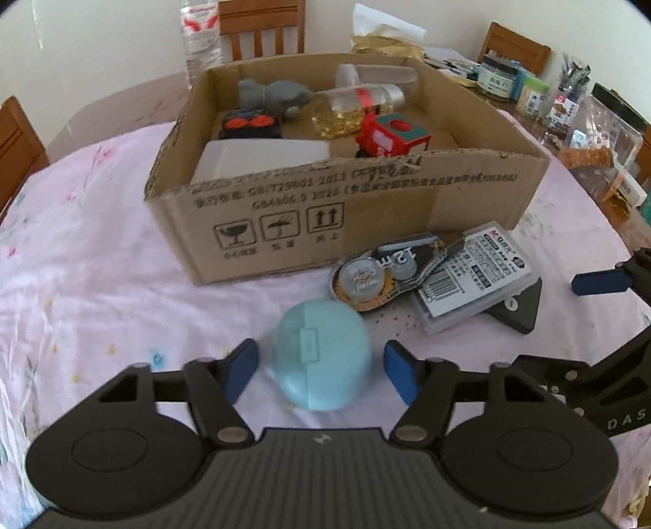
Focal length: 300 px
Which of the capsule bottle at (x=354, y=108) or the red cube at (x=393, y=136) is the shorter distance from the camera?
Should be the red cube.
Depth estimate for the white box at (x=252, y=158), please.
Close to 17.3 cm.
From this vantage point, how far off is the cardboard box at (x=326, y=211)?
Approximately 15.5 cm.
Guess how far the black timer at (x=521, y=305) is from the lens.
Roughly 16.9 cm from the viewpoint.
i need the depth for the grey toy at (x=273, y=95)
Depth: 25.1 cm.
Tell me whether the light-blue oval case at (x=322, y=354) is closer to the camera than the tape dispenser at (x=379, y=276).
yep
